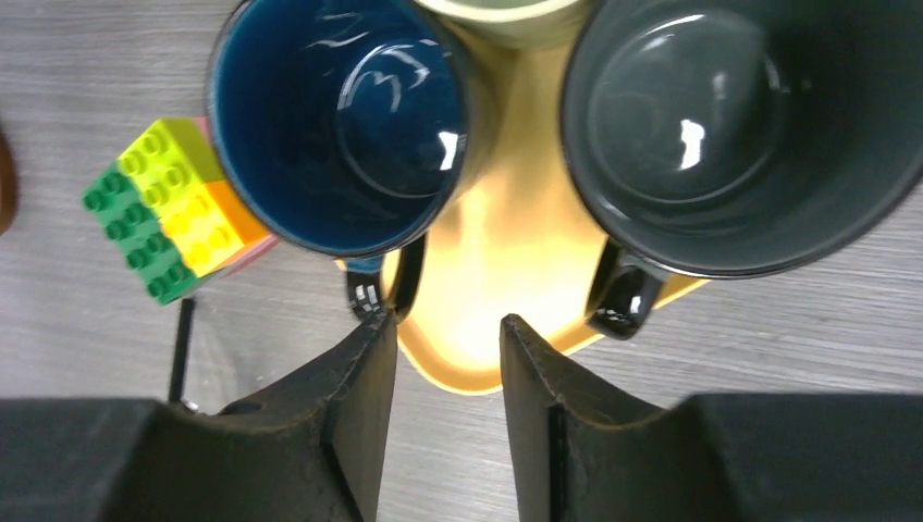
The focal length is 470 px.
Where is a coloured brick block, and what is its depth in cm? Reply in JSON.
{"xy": [168, 162], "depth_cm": 20.2}
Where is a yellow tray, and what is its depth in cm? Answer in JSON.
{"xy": [517, 239], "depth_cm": 23.0}
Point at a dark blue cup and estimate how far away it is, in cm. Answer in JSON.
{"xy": [351, 113], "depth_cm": 20.9}
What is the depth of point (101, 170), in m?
0.283
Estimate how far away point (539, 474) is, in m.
0.080
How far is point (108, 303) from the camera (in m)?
0.315
